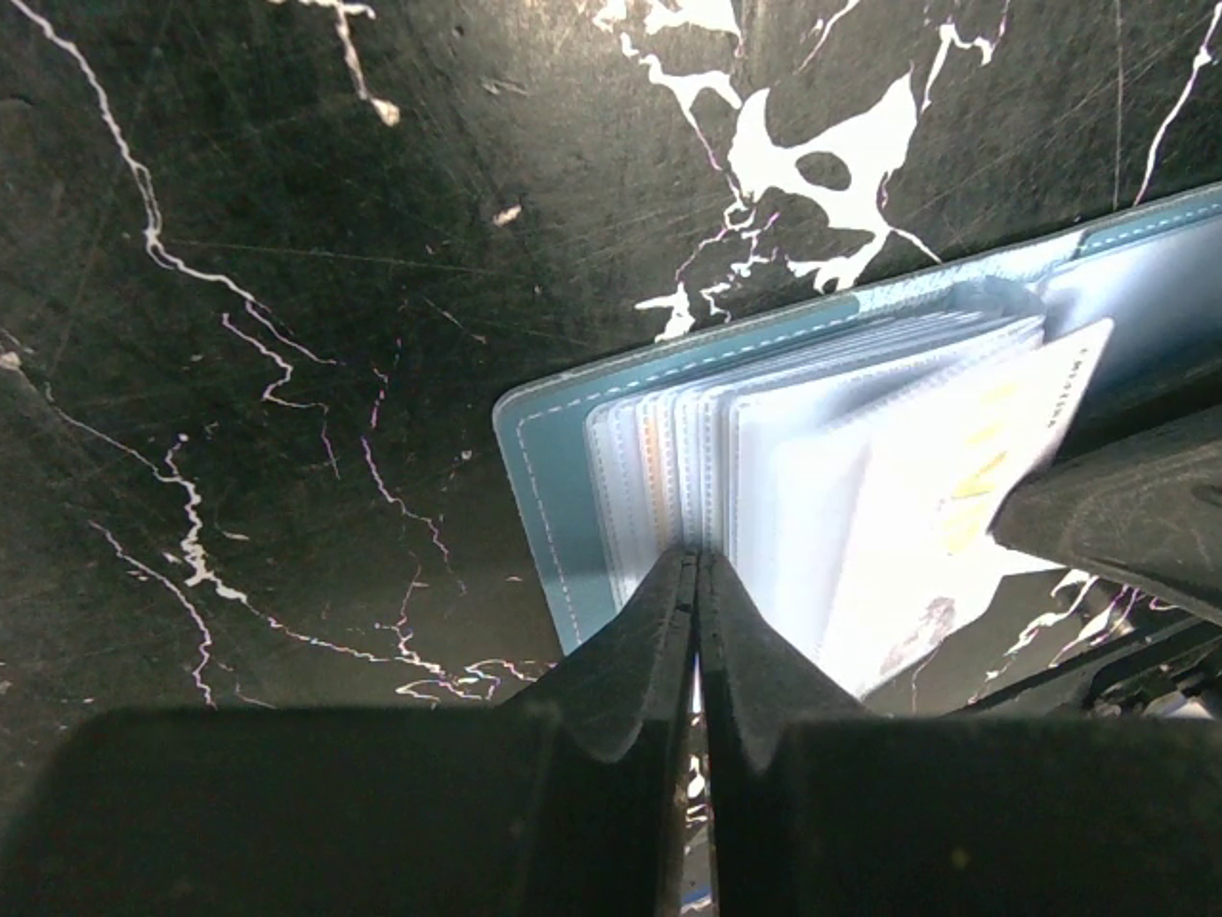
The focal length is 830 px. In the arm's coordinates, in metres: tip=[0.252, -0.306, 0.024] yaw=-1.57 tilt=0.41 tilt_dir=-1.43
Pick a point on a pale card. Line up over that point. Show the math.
Pale card: at (970, 478)
Where the gripper would land: (672, 527)
Offset right in the picture ≈ 0.053 m
Offset up in the picture ≈ 0.007 m
Picture right, in the arm's axes = (cos(yaw), sin(yaw)) = (cos(-1.57), sin(-1.57)) = (0.001, -1.000)
Picture up, in the arm's axes = (-sin(yaw), cos(yaw)) = (1.000, 0.001)
Move = offset right · picture right + offset up · picture up = 0.053 · (0.001, -1.000) + 0.007 · (1.000, 0.001) = (0.007, -0.053) m
New position = tip + move = (0.252, -0.306) + (0.007, -0.053) = (0.259, -0.359) m
Length of the move = √(0.007² + (-0.053)²) = 0.053 m
Already lined up (within 0.02 m)? 0.053 ≥ 0.02, so no
